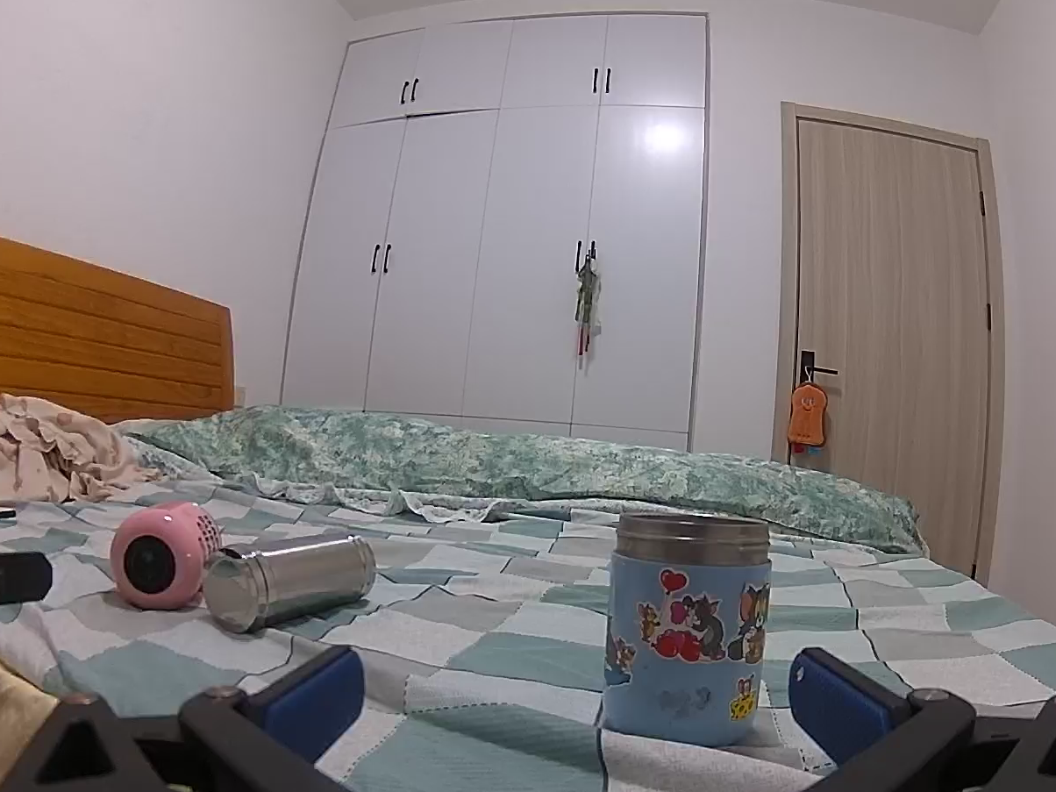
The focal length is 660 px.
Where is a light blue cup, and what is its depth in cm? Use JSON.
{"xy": [687, 617], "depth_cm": 28.7}
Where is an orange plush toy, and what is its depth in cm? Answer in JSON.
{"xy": [808, 400], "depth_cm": 220.3}
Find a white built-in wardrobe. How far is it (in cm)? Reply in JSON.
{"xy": [481, 151], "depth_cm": 239.2}
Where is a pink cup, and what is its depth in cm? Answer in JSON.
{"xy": [160, 551], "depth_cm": 41.2}
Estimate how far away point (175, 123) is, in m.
1.62
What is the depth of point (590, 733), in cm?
26.3
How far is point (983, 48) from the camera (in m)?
2.00
